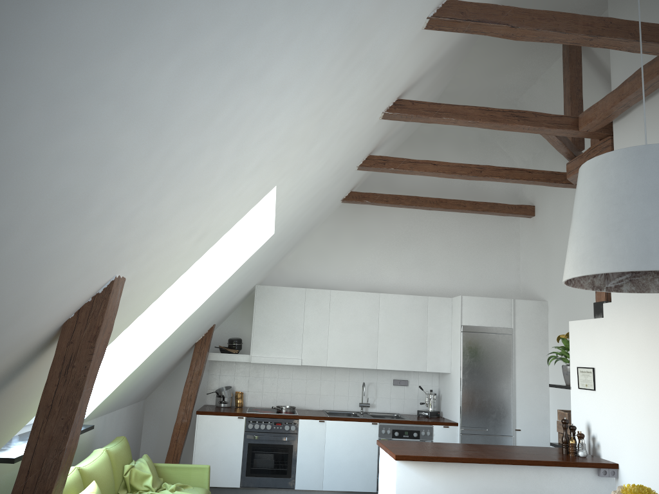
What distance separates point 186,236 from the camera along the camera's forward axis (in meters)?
2.75

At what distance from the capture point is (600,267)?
2192mm

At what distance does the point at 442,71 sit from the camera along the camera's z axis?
5.46 m

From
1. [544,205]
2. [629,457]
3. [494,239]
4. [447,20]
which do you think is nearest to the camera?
[447,20]

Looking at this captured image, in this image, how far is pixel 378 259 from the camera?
7.47 m

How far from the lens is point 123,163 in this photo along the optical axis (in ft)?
5.35

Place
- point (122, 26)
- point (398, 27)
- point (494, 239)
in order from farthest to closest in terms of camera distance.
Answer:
point (494, 239) → point (398, 27) → point (122, 26)

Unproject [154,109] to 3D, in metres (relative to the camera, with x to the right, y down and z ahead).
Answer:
(-0.47, -0.37, 1.53)

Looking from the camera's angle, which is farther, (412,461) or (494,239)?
(494,239)

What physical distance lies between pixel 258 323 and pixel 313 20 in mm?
5110

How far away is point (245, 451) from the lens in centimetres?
617

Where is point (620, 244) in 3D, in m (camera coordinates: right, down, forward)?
(1.10, -0.01, 2.16)

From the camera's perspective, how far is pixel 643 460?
3940 millimetres

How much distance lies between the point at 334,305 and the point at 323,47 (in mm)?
4840

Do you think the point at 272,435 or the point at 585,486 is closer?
the point at 585,486

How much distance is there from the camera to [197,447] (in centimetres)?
612

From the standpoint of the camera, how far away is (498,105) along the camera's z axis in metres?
7.12

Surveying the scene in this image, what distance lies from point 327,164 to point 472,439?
3.84 metres

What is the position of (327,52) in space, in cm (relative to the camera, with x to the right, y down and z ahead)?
(-1, -79, 232)

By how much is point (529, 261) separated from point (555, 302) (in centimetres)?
88

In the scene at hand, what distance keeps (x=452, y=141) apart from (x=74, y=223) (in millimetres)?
6812

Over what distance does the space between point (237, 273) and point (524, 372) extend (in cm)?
371

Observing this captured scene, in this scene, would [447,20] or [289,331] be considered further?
[289,331]
